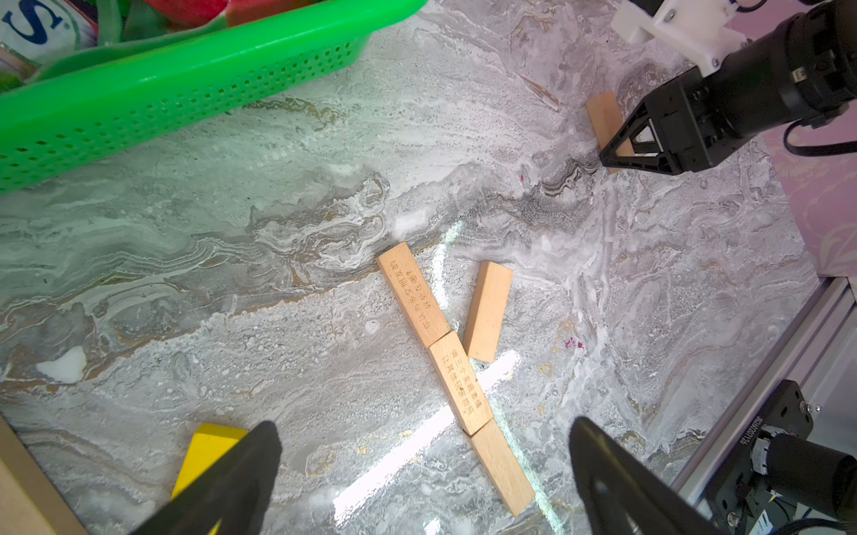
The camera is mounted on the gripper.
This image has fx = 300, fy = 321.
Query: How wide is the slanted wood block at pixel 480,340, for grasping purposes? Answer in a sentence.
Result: The slanted wood block at pixel 480,340 is approximately 0.028 metres in width.
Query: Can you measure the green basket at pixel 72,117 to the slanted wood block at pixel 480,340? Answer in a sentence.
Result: In the real scene, the green basket at pixel 72,117 and the slanted wood block at pixel 480,340 are separated by 0.244 metres, point to point.
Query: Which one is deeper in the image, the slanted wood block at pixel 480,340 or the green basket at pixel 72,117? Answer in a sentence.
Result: Of the green basket at pixel 72,117 and the slanted wood block at pixel 480,340, the one sitting further away is the slanted wood block.
